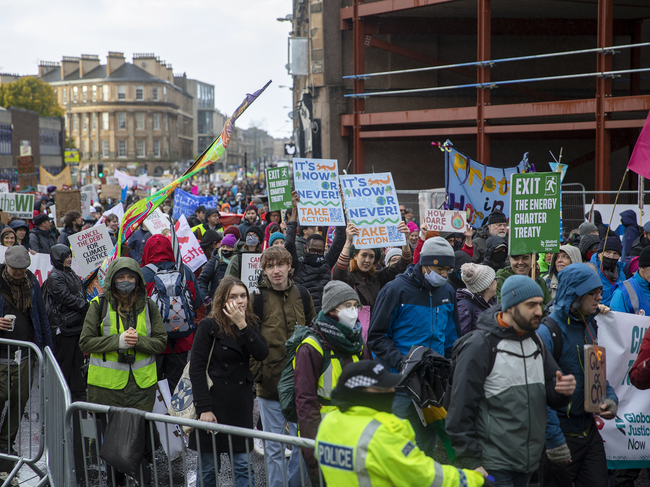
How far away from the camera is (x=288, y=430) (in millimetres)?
5805

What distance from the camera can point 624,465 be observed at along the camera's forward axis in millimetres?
5021

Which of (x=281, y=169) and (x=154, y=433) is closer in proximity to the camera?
(x=154, y=433)

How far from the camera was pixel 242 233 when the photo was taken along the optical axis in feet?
39.6

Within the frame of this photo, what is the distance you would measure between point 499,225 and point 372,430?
19.2 feet

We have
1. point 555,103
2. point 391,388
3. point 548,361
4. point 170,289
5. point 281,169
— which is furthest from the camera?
point 555,103

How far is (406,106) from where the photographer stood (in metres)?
21.0

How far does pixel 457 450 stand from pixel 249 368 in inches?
70.5

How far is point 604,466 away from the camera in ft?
14.2

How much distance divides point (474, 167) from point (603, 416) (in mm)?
8501

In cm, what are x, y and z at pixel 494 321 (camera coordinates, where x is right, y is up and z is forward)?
(93, -43, 368)

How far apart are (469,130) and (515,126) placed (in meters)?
1.51

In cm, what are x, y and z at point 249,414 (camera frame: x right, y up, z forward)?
(-53, -121, 472)

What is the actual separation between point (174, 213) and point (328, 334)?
12.5 meters

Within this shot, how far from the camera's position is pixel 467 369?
3518 mm

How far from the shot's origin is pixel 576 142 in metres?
22.2

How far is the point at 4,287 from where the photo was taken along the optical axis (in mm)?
6329

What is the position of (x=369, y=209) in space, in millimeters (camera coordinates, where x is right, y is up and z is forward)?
(539, 419, 8172)

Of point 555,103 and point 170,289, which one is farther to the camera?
point 555,103

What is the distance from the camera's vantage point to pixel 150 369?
5377 millimetres

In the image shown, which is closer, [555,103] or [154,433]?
[154,433]

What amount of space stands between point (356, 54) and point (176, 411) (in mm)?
16068

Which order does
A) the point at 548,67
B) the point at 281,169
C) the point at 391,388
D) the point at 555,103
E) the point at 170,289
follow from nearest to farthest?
the point at 391,388, the point at 170,289, the point at 281,169, the point at 555,103, the point at 548,67
